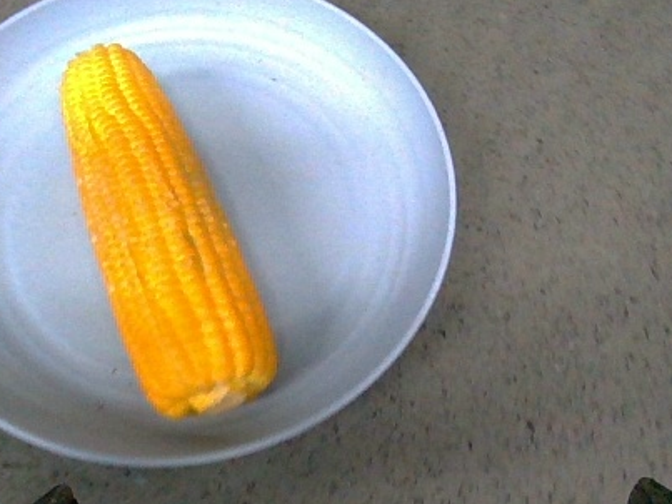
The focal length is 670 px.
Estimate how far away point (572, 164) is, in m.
0.305
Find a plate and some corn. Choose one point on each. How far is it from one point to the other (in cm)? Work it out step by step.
Plate: pixel (315, 131), depth: about 29.7 cm
Corn: pixel (189, 314), depth: about 22.4 cm
Offset in the image plane: about 9.7 cm
Depth offset = 29.7 - 22.4 = 7.3 cm
Straight-line distance = sqrt(offset in the image plane^2 + depth offset^2) = sqrt(9.7^2 + 7.3^2) = 12.1 cm
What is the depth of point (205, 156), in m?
0.293
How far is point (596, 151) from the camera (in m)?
0.308
